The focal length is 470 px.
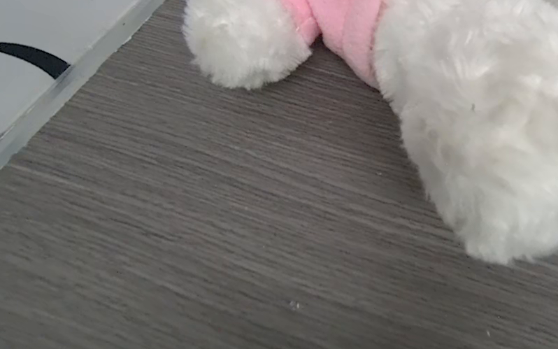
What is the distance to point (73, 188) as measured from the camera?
22.0cm

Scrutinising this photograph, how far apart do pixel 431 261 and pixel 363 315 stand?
0.03m

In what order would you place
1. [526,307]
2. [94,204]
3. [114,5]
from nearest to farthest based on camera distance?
[526,307] < [94,204] < [114,5]

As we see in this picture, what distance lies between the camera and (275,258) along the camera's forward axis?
18.5 cm

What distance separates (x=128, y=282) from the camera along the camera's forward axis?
188 millimetres

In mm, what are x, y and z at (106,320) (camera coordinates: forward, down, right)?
(180, 47, -56)

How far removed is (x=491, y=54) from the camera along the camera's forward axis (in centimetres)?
11.0

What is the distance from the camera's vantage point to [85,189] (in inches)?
8.60

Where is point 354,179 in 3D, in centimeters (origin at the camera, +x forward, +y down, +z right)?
(20.1, 0.2, 3.4)

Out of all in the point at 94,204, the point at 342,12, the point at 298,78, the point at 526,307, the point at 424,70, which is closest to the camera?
the point at 424,70

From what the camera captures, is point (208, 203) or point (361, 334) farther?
point (208, 203)

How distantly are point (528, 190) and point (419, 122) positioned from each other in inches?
1.42

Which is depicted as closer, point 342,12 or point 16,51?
point 342,12

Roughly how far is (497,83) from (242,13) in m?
0.12

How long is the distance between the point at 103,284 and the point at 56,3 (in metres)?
0.19

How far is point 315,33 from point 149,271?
11.3cm

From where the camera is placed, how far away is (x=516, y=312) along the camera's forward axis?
0.16m

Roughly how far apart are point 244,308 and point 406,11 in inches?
4.44

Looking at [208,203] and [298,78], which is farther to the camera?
[298,78]

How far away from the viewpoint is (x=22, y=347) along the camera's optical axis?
0.18 meters

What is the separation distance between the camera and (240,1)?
195mm

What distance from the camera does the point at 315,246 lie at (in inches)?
7.27

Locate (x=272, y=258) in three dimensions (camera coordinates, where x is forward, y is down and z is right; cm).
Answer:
(18.5, 3.0, -0.1)
